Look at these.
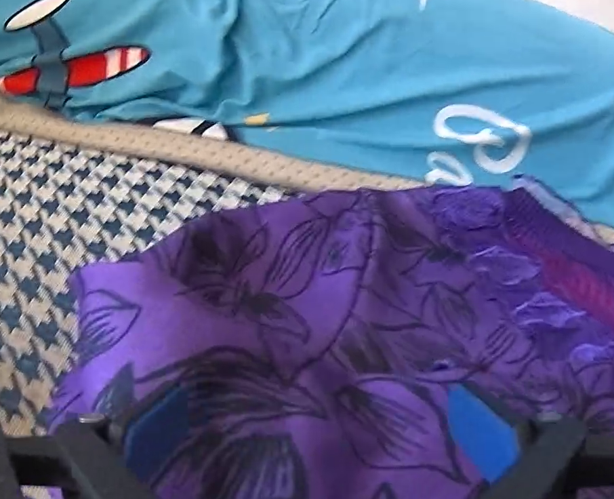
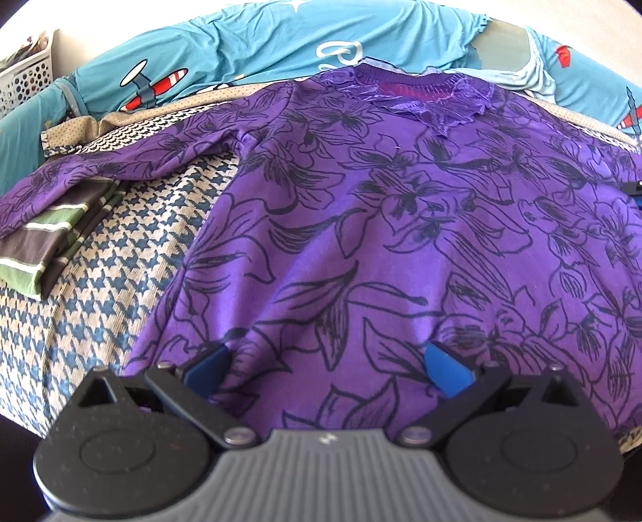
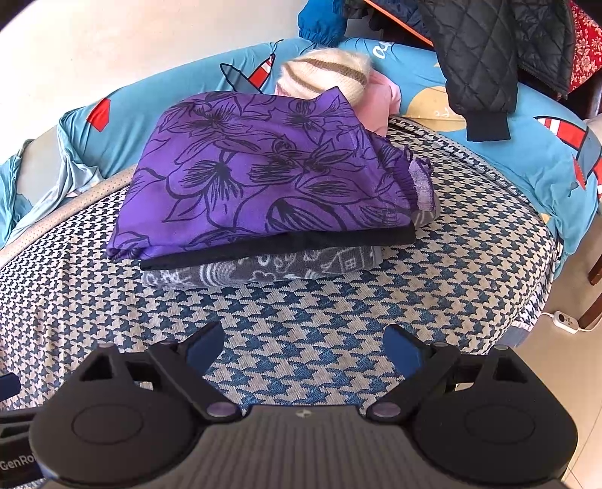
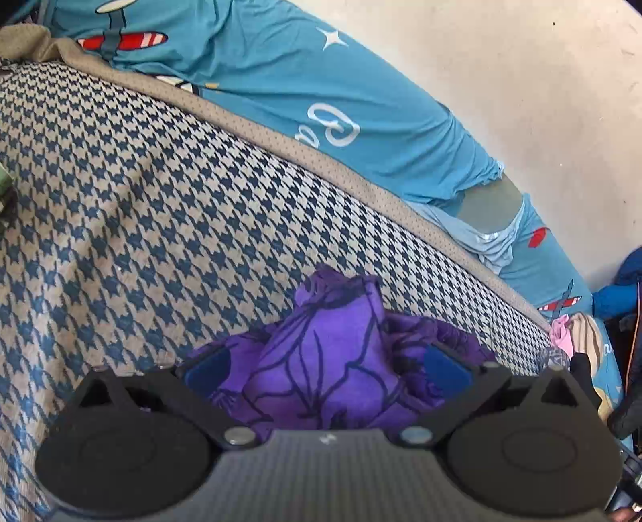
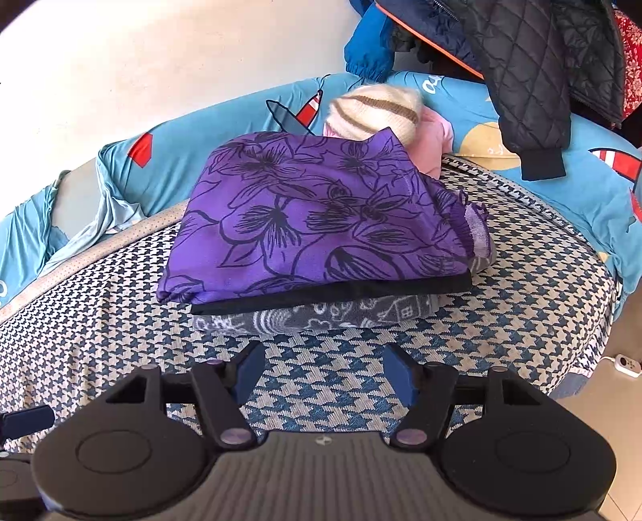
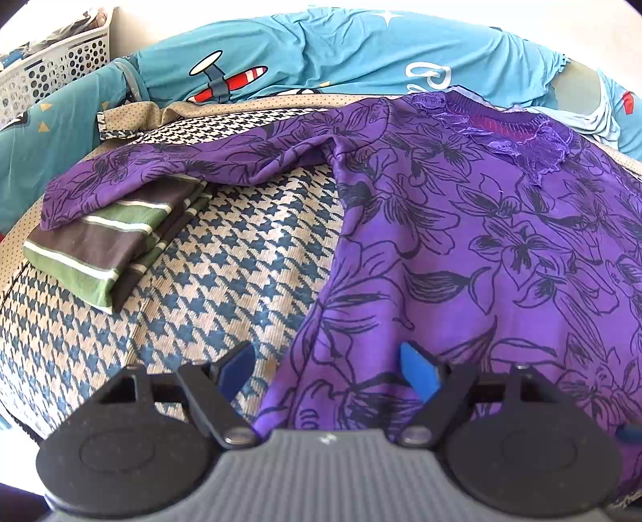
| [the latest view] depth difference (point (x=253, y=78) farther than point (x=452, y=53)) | 7 cm |
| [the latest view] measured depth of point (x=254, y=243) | 23 cm |
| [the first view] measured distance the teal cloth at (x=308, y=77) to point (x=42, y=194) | 21 cm |
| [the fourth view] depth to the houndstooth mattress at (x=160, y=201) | 23 cm |
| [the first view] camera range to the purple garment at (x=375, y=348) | 25 cm |
